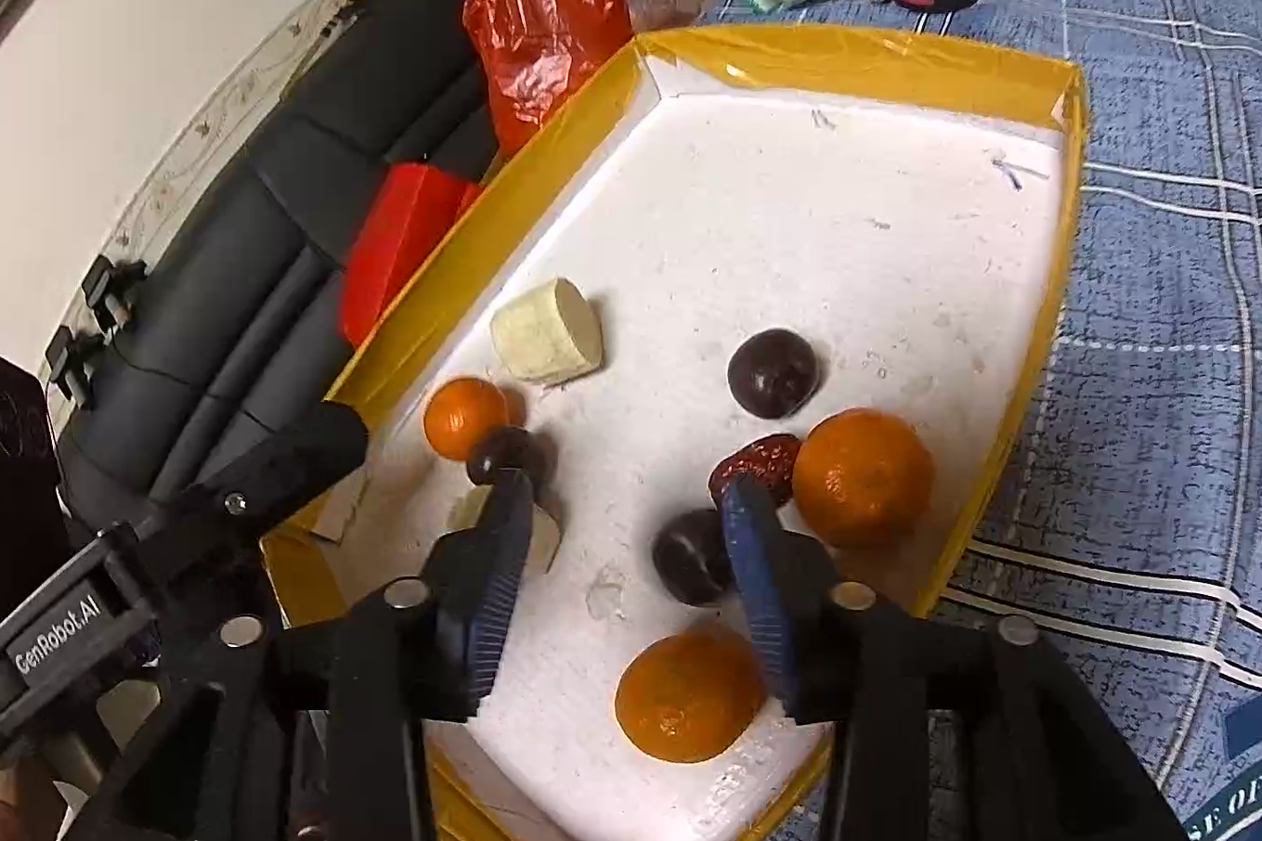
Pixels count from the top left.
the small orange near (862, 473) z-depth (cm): 12.6
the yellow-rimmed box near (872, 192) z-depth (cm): 20.5
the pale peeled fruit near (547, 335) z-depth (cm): 20.5
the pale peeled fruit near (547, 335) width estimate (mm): 41
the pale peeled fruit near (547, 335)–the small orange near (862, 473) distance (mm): 121
